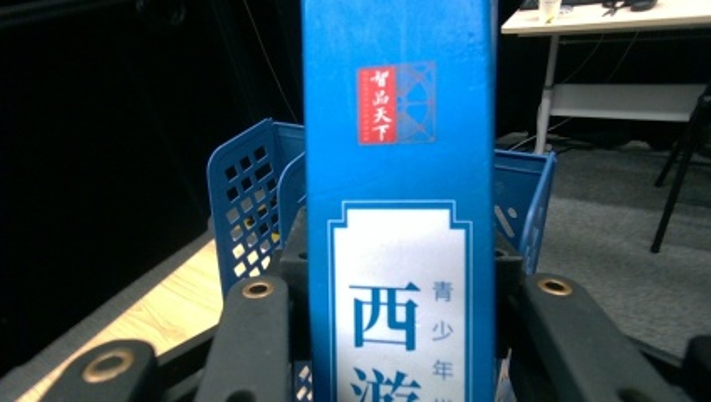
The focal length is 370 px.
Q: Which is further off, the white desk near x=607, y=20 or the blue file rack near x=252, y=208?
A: That would be the white desk.
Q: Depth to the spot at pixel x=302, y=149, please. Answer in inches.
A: It's about 14.1 in away.
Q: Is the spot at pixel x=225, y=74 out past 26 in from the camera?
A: Yes.
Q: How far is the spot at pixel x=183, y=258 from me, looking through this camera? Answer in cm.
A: Roughly 151.9 cm from the viewpoint.
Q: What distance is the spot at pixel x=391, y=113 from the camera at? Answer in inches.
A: The spot at pixel x=391, y=113 sits about 2.6 in away.
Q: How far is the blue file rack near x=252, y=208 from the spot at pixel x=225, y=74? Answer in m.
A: Roughly 1.286 m.
